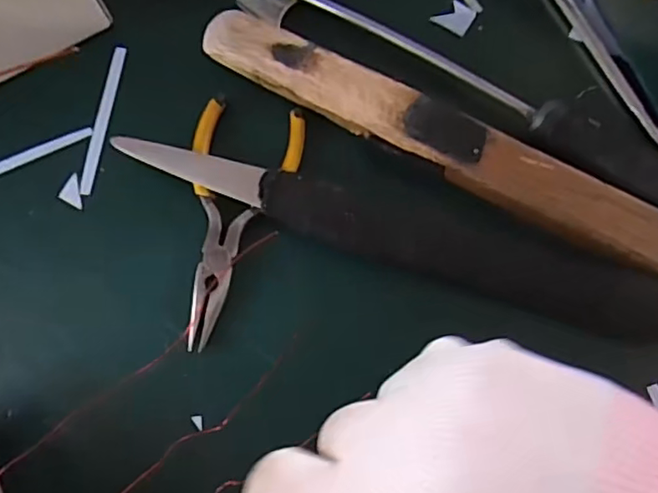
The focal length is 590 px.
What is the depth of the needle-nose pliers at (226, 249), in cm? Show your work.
Edges: (223, 102), (188, 352)
True size parallel to the image plane ≈ 12.0 cm
Apparent size = √((223 - 188)² + (352 - 102)²) = 252 px
Depth = focal length · true size / apparent size = 590 · 12.0 / 252 = 28.1 cm
